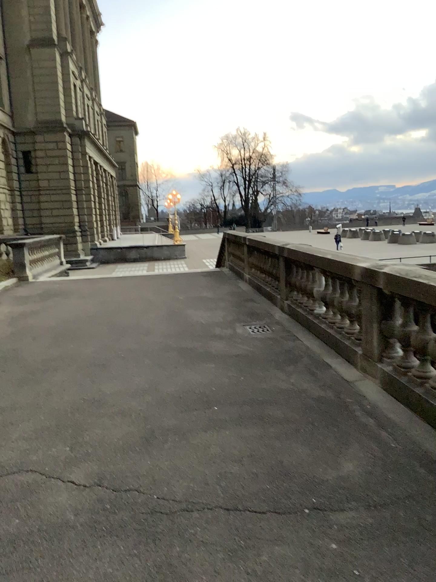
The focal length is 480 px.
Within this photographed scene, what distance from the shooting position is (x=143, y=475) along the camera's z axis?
115 inches

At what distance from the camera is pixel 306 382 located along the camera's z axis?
4512mm

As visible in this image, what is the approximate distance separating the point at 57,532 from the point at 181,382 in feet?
7.13

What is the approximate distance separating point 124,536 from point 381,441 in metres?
1.88

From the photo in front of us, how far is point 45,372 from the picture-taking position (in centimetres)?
478

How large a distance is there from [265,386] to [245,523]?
1.96 m

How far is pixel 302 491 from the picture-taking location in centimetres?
277

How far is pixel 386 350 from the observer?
4371 millimetres

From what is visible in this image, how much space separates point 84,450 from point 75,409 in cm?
74

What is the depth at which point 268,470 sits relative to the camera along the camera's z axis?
2975mm

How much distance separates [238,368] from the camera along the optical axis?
4.88 metres

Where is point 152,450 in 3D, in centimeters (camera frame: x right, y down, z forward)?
(-43, 110, 322)

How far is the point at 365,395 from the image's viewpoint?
4172 mm

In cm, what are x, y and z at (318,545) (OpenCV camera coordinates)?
(48, 125, 232)

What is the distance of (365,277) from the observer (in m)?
4.34

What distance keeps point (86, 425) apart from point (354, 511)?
2009mm

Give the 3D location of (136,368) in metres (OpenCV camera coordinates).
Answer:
(-0.81, 0.84, 4.87)
